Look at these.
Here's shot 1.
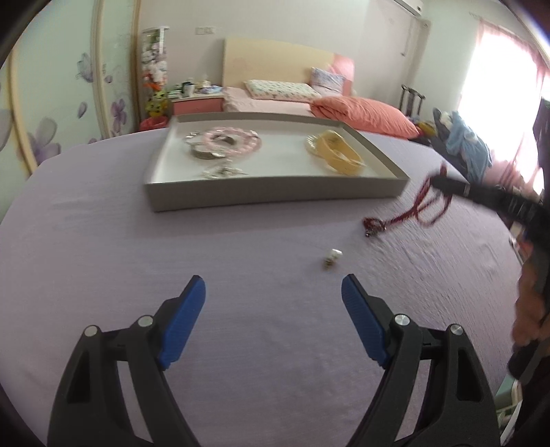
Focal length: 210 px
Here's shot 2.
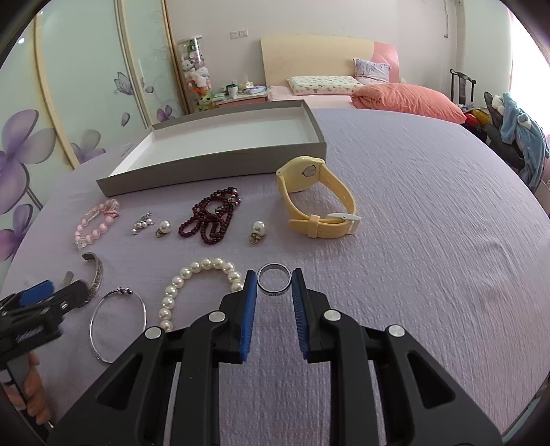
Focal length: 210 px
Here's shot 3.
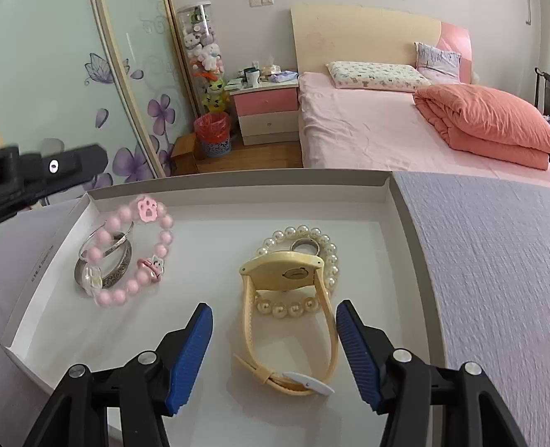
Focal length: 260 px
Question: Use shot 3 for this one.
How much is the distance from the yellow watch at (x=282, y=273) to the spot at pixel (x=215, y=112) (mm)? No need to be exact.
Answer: 1941 mm

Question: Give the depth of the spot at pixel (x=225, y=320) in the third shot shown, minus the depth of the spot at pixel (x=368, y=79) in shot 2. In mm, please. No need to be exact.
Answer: -1449 mm

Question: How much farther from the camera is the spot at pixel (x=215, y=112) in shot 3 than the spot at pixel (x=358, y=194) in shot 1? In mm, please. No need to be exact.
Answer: 1564 mm

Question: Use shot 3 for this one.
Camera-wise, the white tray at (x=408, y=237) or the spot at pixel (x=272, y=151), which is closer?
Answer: the white tray at (x=408, y=237)

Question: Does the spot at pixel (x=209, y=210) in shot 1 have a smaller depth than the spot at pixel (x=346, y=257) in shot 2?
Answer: no

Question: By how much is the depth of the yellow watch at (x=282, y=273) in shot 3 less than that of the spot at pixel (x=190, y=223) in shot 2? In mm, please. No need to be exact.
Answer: 53 mm

